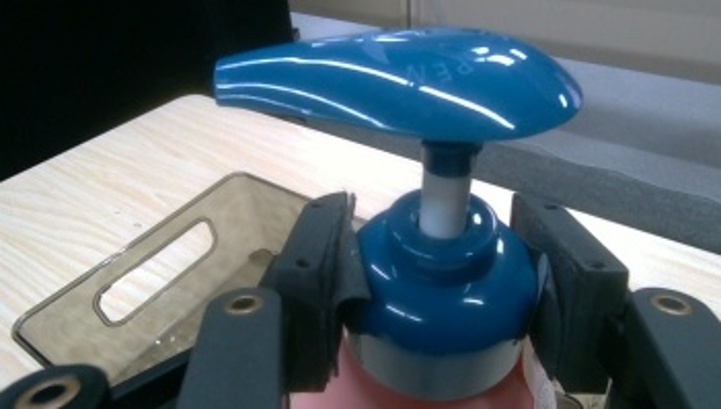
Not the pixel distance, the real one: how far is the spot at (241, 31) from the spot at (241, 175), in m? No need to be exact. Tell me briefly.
They're about 1.2 m apart.
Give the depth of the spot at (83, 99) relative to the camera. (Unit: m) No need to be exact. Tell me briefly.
Estimated at 1.1 m.
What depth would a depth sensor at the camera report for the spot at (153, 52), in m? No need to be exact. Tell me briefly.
I'd estimate 1.2 m.
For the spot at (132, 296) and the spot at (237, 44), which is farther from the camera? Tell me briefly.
That's the spot at (237, 44).
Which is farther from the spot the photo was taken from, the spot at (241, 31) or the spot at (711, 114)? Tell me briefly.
The spot at (711, 114).
